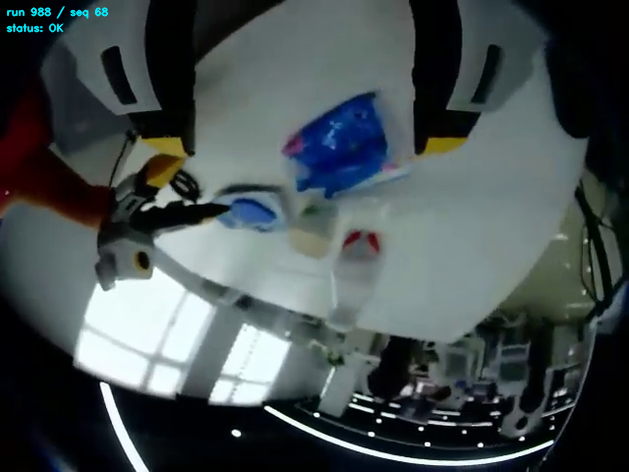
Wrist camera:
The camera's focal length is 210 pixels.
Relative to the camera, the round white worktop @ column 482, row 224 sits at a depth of 8.5 inches.
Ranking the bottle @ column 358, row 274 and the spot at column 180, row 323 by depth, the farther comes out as the spot at column 180, row 323.
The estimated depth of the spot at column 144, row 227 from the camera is 8.5 inches.
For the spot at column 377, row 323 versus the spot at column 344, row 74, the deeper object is the spot at column 377, row 323.
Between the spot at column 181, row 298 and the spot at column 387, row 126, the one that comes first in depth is the spot at column 387, row 126.
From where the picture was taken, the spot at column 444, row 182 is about 7.9 inches away.
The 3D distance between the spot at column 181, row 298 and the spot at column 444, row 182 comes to 117.6 inches.
